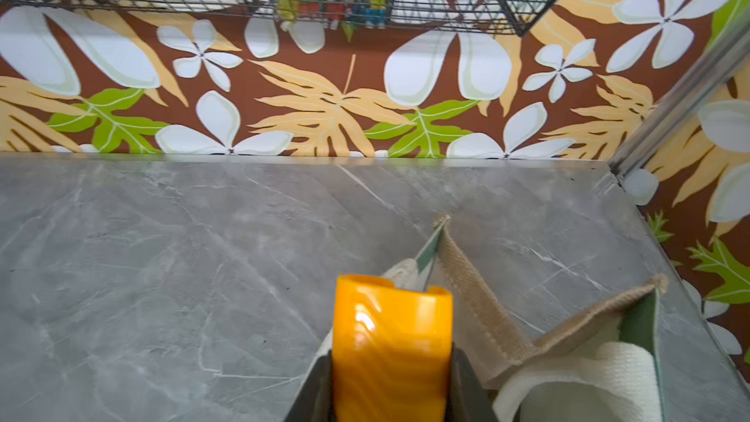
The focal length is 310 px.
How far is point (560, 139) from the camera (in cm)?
55.7
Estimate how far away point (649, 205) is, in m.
0.557
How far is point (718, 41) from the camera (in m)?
0.423
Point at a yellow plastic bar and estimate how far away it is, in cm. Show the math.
Pixel: (391, 339)
Edges: (333, 372), (447, 379)
Span in the image = √((447 − 333)² + (379 − 372)²) = 114 px
True span ≈ 3.1 cm
Depth = focal length × true span ÷ span in the image = 310 × 3.1 ÷ 114 = 8.4 cm
